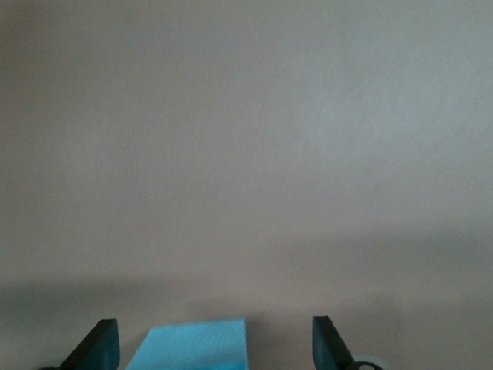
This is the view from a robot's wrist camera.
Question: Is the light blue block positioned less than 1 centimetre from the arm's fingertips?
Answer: No

